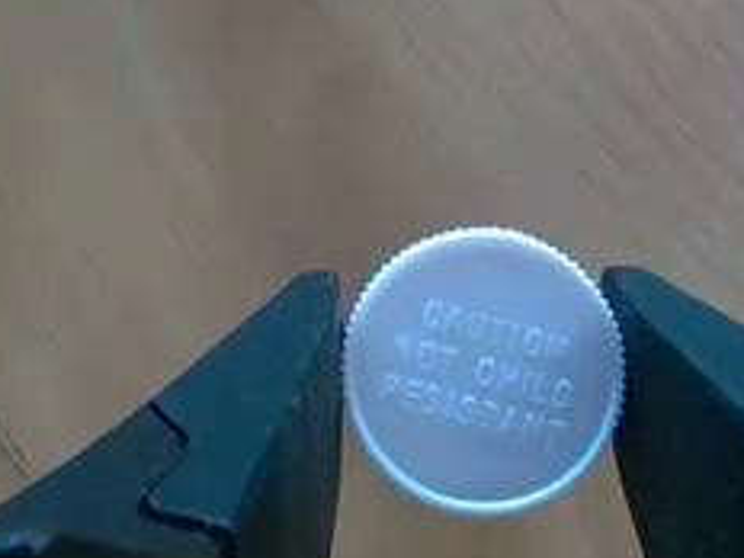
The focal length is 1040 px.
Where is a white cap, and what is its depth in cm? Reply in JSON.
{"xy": [485, 354], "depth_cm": 9.6}
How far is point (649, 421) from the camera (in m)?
0.09
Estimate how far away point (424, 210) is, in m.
0.16
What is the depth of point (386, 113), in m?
0.16
